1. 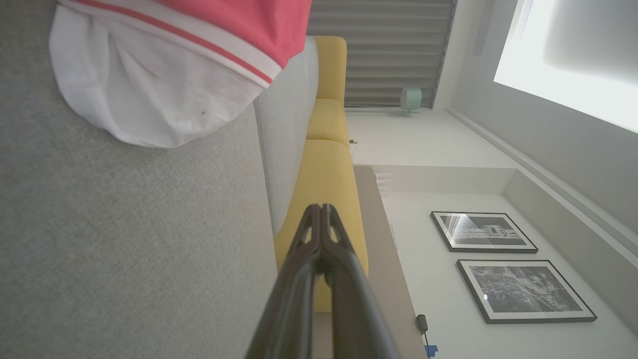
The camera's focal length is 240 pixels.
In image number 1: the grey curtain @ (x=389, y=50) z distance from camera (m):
3.309
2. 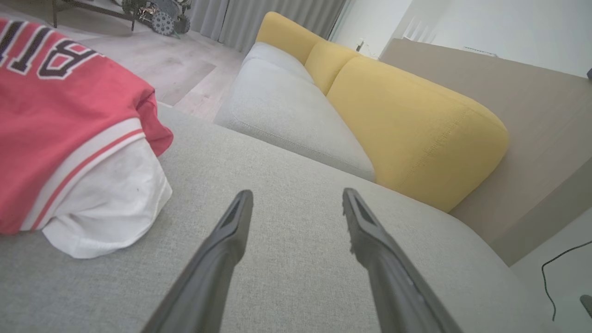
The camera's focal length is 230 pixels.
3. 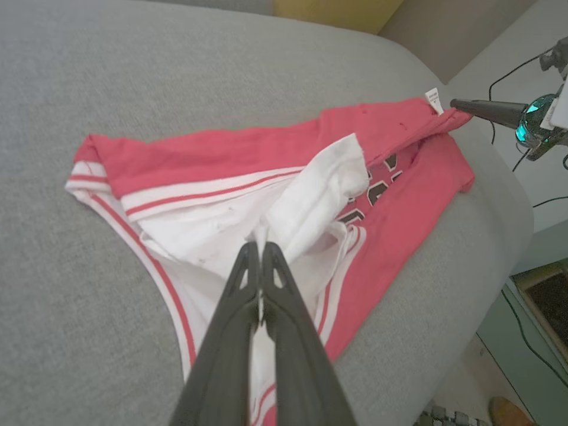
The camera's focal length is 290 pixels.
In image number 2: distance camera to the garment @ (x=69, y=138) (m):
0.170
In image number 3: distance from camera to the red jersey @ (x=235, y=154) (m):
0.212
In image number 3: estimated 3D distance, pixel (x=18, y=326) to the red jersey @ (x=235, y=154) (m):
0.160
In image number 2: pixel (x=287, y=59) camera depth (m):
2.049
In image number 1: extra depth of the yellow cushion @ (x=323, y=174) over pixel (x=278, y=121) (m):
0.651
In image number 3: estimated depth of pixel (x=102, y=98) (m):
0.202
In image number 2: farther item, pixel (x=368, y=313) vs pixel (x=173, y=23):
pixel (x=173, y=23)
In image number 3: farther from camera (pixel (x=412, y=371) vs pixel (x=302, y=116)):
pixel (x=302, y=116)
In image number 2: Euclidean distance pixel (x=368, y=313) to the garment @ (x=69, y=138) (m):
0.338
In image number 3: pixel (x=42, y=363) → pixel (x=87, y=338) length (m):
0.021
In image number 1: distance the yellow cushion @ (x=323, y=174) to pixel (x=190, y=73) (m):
1.205
